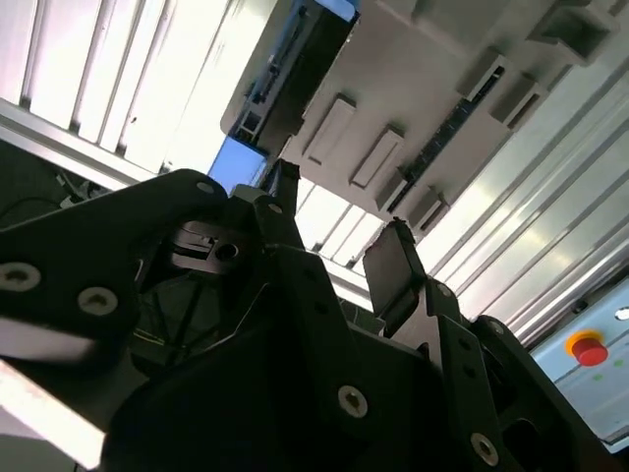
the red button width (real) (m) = 0.03
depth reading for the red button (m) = 0.39
